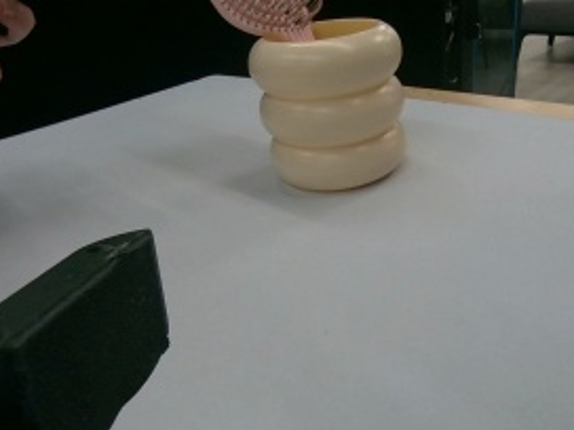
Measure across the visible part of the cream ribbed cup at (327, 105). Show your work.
Physical span ≈ 9.5 cm
Edges: (260, 108), (401, 102)
Span in pixels = √((401 − 260)² + (108 − 102)²) = 141 px
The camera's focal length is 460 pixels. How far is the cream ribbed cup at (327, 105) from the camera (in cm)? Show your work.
Distance = focal length × physical span ÷ span in pixels = 460 × 9.5 ÷ 141 = 31.0 cm
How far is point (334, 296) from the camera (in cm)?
23.0
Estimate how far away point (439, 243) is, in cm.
25.8
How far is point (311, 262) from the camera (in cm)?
25.6
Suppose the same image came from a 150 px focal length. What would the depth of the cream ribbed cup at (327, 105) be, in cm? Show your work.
Distance = focal length × physical span ÷ span in pixels = 150 × 9.5 ÷ 141 = 10.1 cm
